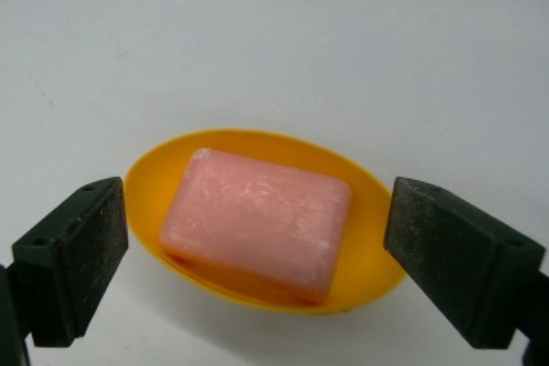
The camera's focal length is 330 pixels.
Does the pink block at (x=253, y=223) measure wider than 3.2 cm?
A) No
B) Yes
B
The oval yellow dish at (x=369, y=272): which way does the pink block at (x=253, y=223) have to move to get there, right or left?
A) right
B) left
A
